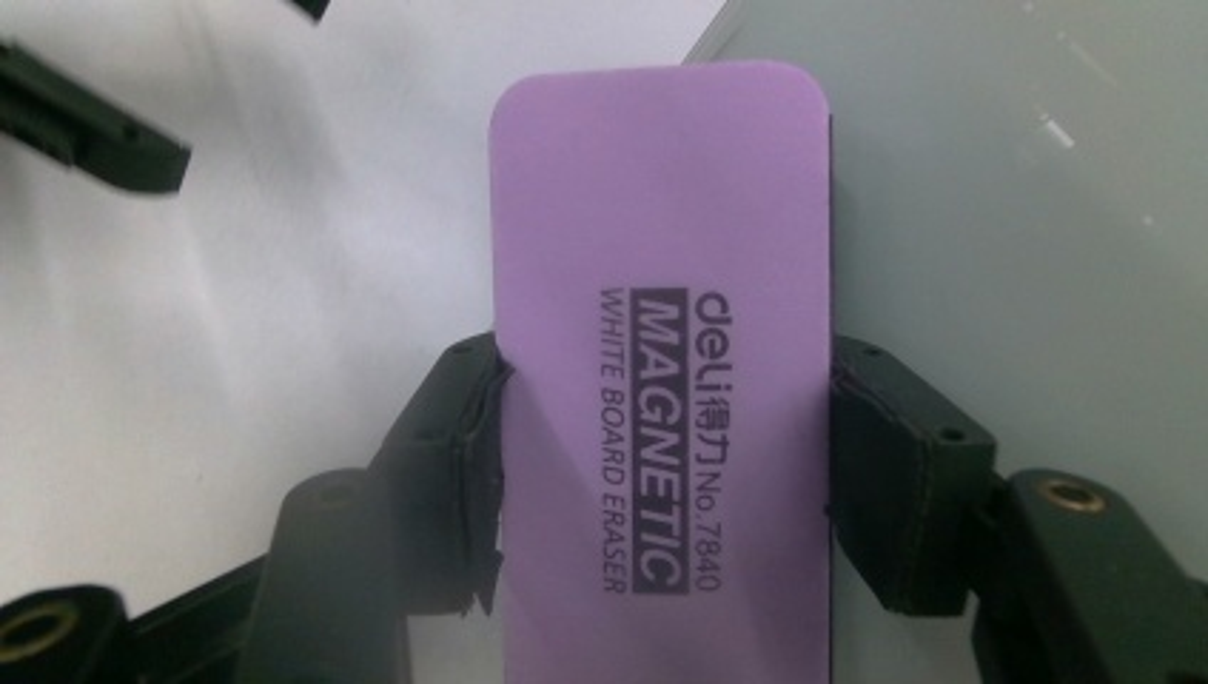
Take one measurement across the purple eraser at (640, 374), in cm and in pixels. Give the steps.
Physical size: about 4.2 cm
Edge pixels: (514, 376), (827, 372)
Apparent size = sqrt((827 - 514)^2 + (376 - 372)^2) = 313 px
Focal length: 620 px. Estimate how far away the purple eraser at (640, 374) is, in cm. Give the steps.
Distance from the camera = focal length * physical size / apparent size = 620 * 4.2 / 313 = 8.3 cm
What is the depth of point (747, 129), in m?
0.08
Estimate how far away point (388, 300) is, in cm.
22.1
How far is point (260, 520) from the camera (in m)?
0.18
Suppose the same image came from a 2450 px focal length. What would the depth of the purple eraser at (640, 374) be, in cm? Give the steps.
Distance from the camera = focal length * physical size / apparent size = 2450 * 4.2 / 313 = 32.9 cm
